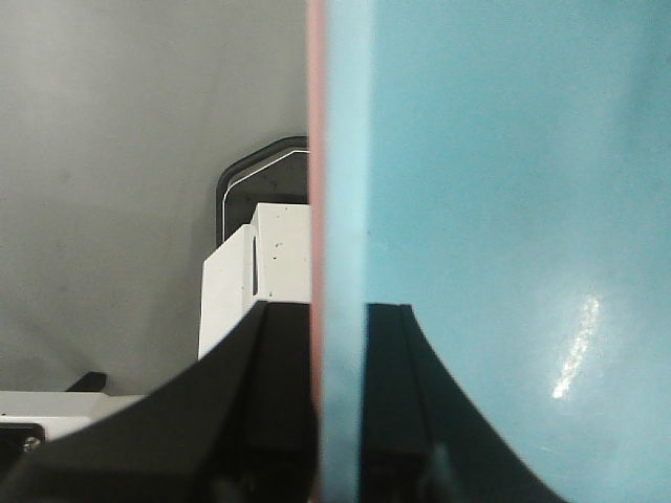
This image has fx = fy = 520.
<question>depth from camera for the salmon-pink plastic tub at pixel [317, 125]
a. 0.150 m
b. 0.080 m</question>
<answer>b</answer>
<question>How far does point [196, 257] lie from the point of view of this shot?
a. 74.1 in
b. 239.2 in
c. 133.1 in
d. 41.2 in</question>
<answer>d</answer>
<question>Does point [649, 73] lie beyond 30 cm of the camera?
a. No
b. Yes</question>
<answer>a</answer>
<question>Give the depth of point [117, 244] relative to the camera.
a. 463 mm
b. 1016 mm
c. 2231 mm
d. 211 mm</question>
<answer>b</answer>
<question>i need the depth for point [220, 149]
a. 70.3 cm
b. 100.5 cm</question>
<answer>b</answer>
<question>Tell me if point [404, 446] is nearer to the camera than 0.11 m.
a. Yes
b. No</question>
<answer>a</answer>
